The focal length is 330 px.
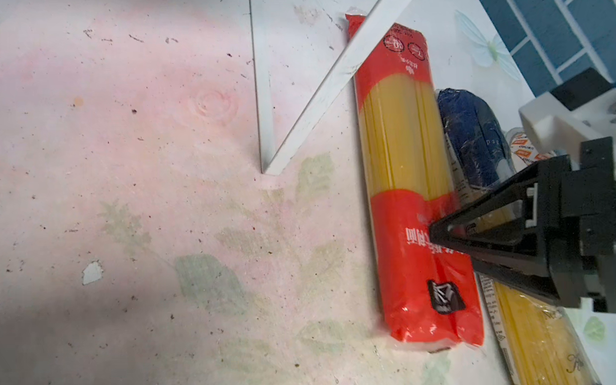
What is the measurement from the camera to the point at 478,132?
31.6cm

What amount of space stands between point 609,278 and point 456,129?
0.167 meters

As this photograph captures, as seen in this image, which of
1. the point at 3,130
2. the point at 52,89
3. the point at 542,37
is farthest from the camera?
the point at 542,37

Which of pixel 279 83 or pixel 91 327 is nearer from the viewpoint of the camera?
pixel 91 327

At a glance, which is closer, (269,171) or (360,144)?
(269,171)

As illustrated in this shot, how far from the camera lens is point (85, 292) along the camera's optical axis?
0.538 ft

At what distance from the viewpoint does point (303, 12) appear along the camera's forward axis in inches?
13.32

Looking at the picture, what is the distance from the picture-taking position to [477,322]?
0.770ft

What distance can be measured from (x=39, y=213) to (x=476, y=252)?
26.3cm

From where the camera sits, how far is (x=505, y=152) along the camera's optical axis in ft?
1.059

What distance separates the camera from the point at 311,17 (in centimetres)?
34.1

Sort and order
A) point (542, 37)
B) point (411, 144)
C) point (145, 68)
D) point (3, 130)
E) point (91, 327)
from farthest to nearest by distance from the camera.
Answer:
point (542, 37)
point (411, 144)
point (145, 68)
point (3, 130)
point (91, 327)

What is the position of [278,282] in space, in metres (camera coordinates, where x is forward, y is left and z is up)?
(0.214, 0.020, -0.056)

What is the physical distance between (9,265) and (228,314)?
0.116 meters

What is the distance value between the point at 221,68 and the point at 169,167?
0.093m

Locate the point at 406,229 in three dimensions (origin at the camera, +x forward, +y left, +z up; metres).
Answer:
(0.241, -0.068, -0.026)

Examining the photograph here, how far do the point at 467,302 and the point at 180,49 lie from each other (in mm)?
269

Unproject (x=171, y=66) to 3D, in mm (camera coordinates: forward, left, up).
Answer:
(249, 100, 84)

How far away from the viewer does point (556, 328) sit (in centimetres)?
26.5

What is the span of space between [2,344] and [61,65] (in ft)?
0.526

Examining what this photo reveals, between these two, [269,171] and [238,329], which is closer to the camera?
[238,329]

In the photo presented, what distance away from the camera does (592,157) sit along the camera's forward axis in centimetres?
19.2

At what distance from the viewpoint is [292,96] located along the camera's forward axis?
28.8cm
